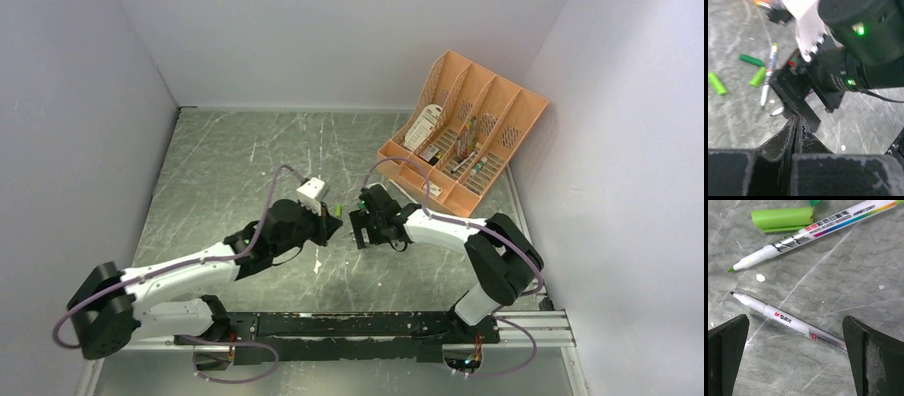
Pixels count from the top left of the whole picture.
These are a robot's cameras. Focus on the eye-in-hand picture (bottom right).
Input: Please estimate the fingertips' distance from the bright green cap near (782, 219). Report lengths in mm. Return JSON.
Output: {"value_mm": 78}
